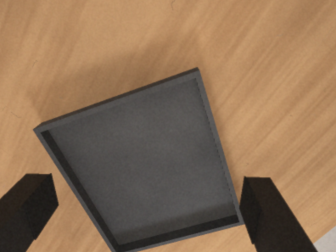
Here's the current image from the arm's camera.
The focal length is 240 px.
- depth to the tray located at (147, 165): 0.159 meters.
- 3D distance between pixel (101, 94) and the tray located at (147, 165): 0.054 meters.
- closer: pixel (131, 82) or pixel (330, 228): Pixel (131, 82).
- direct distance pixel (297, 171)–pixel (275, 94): 0.060 meters.
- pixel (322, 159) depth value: 0.161 meters.
